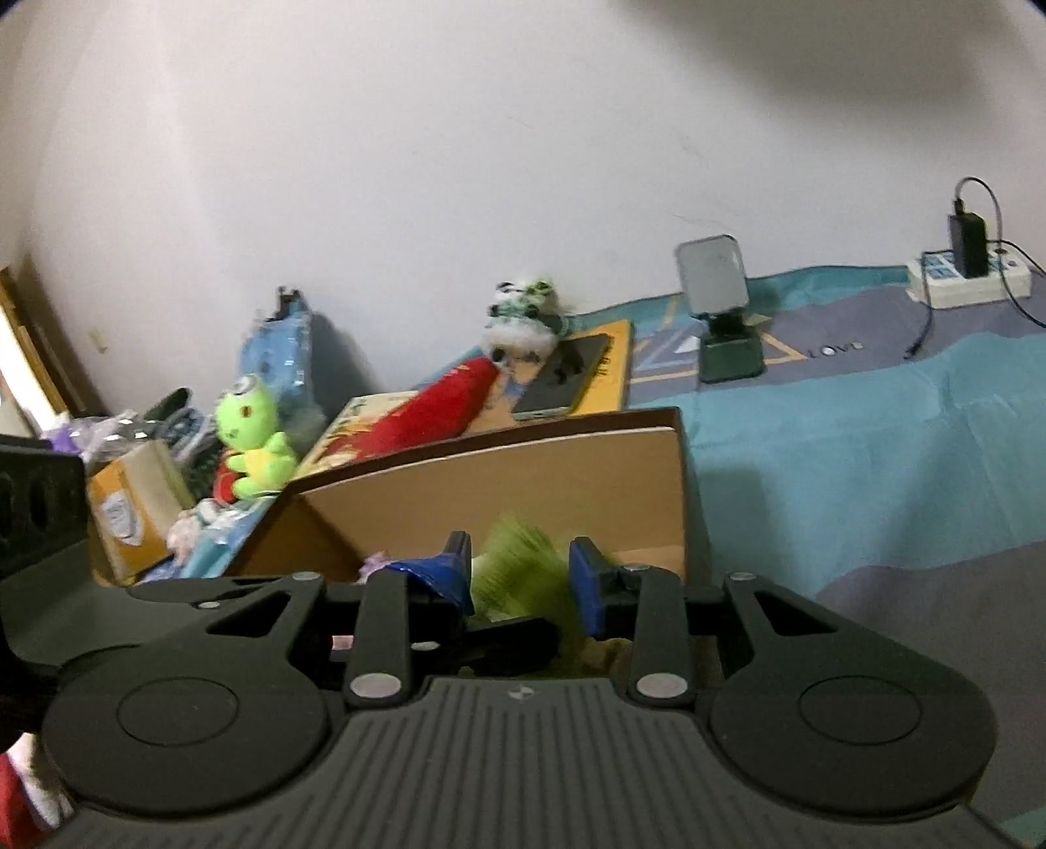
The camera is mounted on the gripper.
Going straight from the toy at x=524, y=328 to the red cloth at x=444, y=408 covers 0.145 m.
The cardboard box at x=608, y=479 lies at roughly 0.305 m from the camera.
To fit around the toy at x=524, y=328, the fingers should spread 0.109 m.
